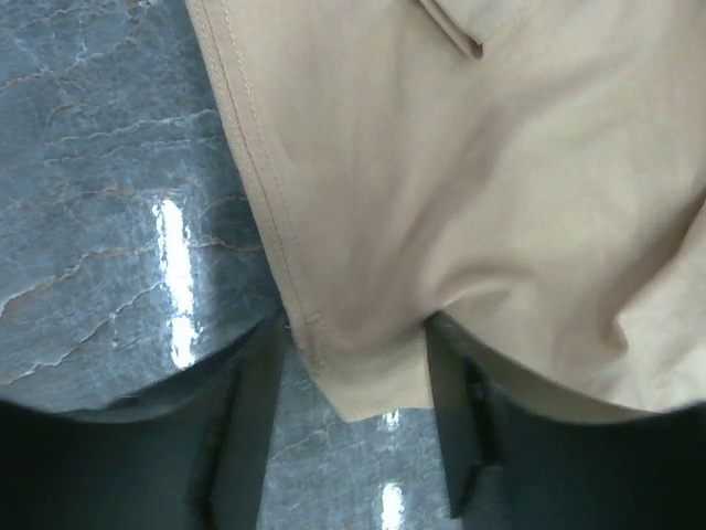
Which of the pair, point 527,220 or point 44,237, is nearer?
point 44,237

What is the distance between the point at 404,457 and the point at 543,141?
0.132 m

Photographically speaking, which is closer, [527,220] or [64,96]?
[64,96]

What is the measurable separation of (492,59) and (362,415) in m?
0.135

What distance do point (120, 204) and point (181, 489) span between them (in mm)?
101

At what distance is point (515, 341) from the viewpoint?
0.164 meters

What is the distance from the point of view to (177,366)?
0.149 metres

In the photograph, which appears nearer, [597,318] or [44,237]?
[44,237]

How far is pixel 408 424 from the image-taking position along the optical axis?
0.564 ft

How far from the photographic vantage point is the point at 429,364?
14.2 cm

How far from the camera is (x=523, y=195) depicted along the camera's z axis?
0.154 meters

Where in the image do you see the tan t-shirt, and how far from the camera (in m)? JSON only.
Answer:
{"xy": [441, 199], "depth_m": 0.150}

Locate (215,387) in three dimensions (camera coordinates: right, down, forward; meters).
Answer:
(-0.027, 0.023, 0.082)

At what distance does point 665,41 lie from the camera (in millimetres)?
159

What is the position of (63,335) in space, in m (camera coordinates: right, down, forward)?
(-0.097, 0.022, 0.140)

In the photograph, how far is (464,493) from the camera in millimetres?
97

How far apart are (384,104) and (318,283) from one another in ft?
0.207

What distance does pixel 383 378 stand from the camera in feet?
0.515
